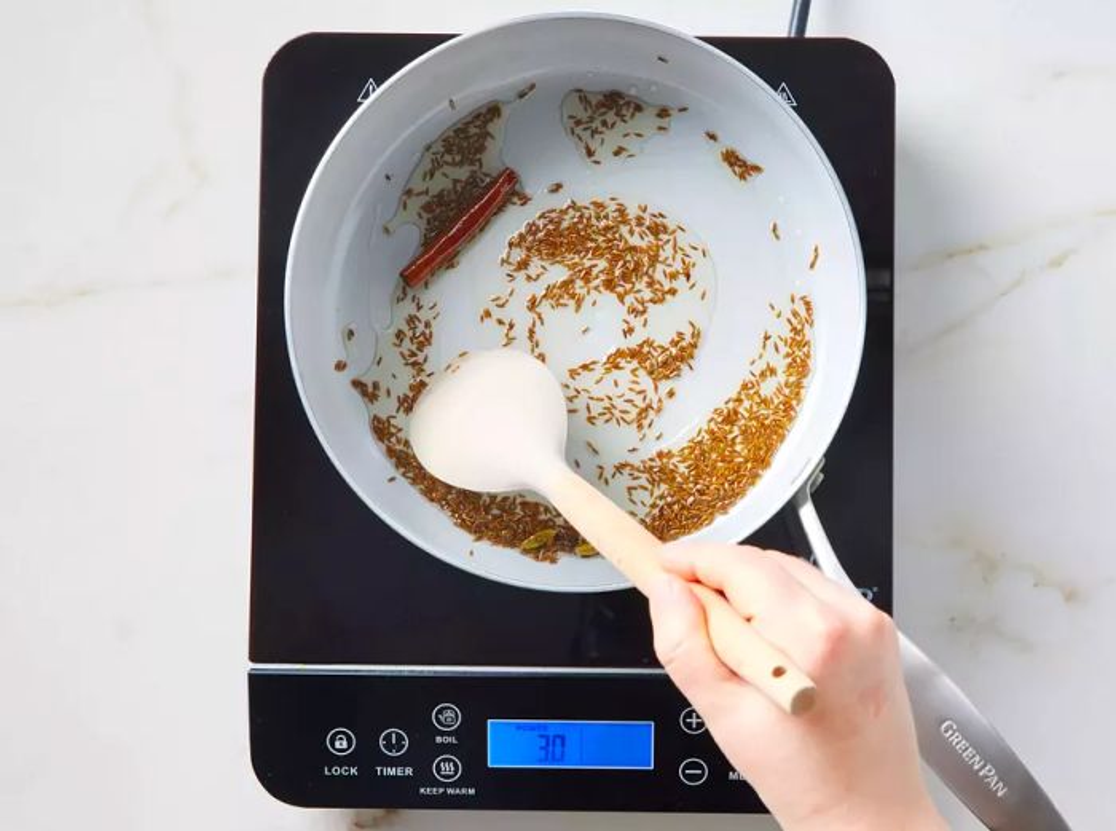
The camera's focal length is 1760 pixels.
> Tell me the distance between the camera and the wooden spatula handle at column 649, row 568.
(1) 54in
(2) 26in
2
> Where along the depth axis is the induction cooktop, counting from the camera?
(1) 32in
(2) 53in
1
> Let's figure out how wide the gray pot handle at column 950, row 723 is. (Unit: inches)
1in
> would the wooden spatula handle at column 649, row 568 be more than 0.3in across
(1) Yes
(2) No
1
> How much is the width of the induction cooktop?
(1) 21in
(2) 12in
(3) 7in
2
